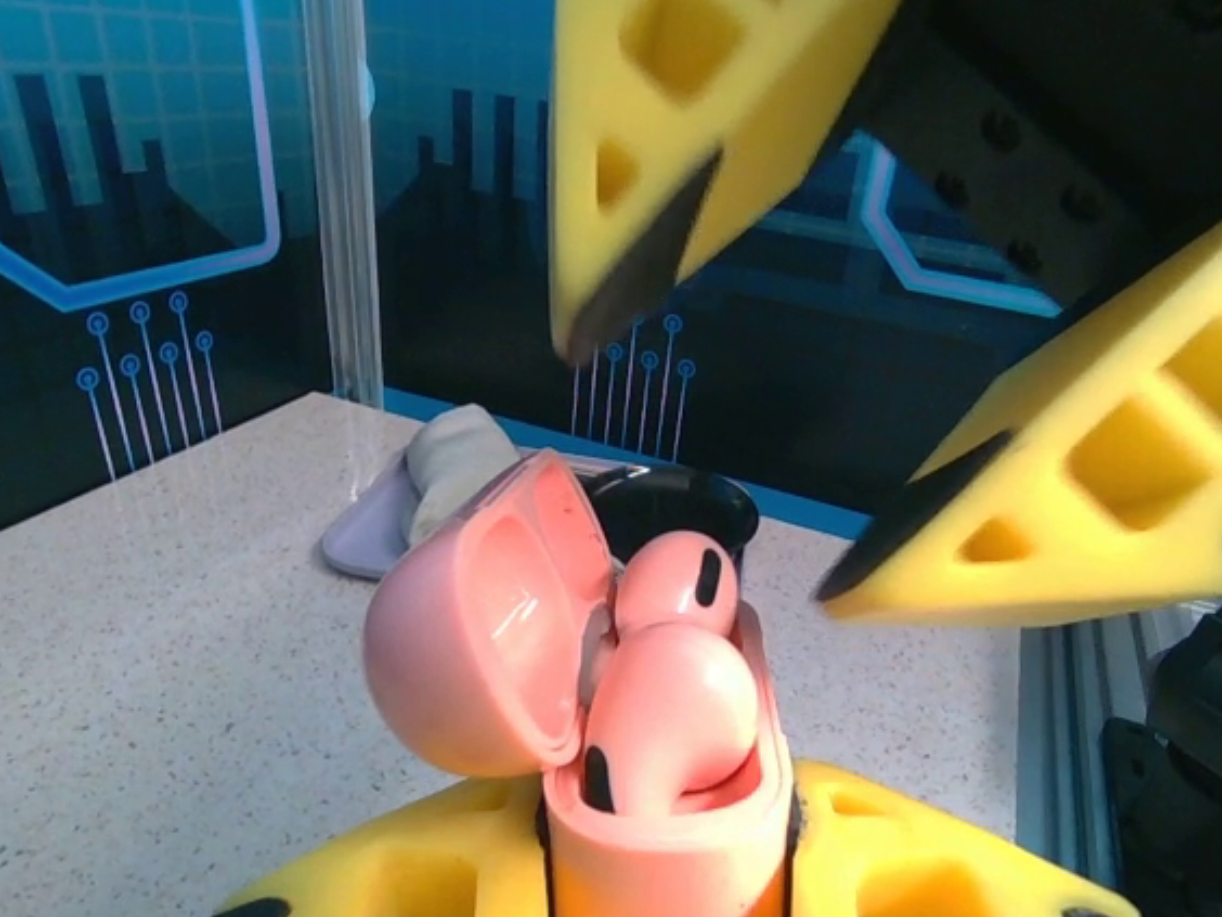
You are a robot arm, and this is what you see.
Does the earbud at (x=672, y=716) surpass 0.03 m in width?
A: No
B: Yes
A: No
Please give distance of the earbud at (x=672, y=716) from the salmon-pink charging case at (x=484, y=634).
0.019 m.
